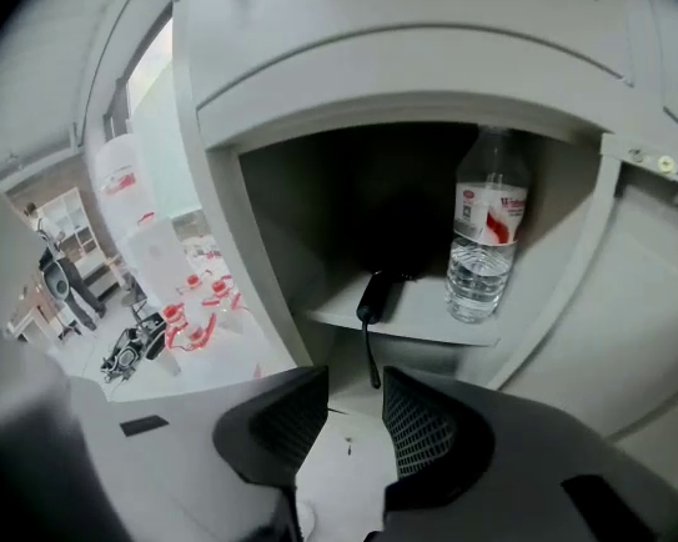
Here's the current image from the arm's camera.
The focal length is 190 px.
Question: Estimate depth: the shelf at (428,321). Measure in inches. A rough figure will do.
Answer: 9 inches.

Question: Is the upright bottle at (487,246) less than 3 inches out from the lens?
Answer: No.

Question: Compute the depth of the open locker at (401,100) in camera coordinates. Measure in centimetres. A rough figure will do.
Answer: 6 centimetres.

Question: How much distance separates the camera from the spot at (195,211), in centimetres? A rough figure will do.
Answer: 137 centimetres.

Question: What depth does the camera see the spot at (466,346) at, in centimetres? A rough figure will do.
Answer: 31 centimetres.

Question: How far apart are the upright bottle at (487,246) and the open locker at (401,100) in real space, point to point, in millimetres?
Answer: 151 millimetres.

